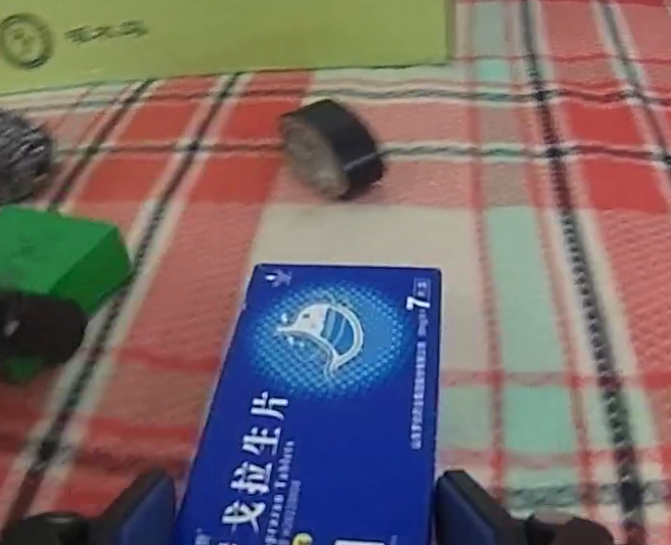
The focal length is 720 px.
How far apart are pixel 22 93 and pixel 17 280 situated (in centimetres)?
22.2

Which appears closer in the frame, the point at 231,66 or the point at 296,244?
the point at 296,244

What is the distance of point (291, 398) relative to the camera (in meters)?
0.149

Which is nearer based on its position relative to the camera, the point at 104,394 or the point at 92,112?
the point at 104,394

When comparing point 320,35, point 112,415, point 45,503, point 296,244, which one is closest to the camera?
point 45,503

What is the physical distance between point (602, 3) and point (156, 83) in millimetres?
274

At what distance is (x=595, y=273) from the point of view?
9.18 inches

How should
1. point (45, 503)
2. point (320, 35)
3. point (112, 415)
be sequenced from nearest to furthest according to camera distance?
1. point (45, 503)
2. point (112, 415)
3. point (320, 35)

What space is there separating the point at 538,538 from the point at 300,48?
12.23 inches

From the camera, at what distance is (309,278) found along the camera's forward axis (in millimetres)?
178

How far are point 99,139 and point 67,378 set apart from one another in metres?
0.157

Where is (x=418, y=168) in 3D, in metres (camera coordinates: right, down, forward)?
(0.033, -0.042, 0.291)

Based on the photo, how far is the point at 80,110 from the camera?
36.2 cm

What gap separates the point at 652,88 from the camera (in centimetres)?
33.2

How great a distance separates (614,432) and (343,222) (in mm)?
126

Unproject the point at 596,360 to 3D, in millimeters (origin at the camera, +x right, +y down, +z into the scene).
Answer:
(77, 25, 203)

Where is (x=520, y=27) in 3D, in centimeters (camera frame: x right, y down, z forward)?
(10.7, -14.0, 39.2)

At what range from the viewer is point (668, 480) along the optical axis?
16.8 cm

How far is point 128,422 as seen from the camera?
0.197 metres

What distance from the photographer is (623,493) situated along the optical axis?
0.547 ft

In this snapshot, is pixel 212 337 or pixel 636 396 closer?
pixel 636 396

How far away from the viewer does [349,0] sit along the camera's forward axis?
34.0cm

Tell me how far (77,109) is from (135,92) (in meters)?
0.032
